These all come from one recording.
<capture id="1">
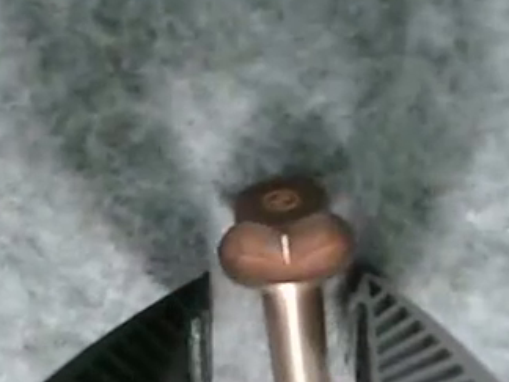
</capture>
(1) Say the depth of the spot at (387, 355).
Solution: 101 mm
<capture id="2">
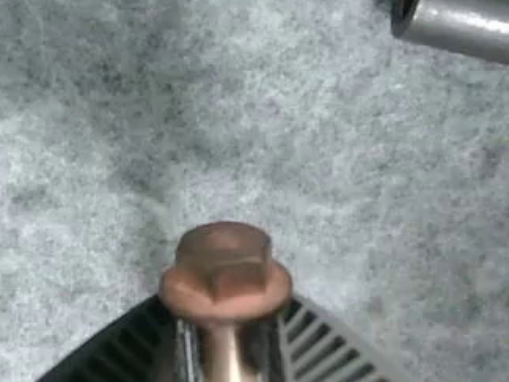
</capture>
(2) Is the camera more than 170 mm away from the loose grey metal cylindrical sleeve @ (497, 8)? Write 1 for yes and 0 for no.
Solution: 0
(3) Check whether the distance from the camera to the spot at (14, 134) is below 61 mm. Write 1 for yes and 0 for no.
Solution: 0
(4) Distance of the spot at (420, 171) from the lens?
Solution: 151 mm
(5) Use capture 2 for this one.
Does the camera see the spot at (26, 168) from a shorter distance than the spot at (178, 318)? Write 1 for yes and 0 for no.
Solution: 0
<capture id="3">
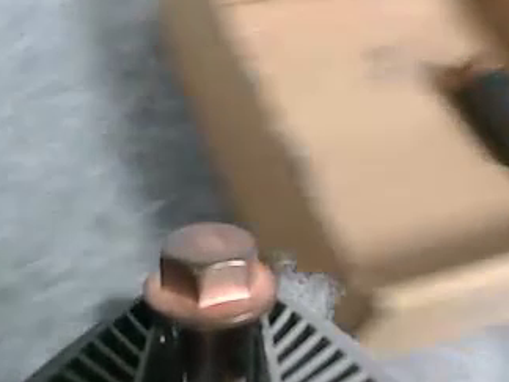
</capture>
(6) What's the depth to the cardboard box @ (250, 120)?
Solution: 199 mm
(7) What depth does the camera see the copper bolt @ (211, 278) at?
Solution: 109 mm
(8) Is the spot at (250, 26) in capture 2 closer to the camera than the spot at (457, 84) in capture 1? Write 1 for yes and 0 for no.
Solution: 0
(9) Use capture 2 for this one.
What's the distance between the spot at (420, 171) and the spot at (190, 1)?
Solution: 59 mm
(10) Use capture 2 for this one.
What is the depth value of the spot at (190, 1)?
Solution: 137 mm
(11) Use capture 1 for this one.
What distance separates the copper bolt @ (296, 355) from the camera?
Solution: 109 mm
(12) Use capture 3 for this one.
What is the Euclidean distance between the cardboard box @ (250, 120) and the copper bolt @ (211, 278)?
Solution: 96 mm
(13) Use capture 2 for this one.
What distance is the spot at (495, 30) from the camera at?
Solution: 128 mm
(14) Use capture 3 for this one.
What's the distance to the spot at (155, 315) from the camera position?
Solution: 115 mm
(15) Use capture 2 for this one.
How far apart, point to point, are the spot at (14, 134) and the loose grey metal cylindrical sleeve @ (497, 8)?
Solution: 95 mm
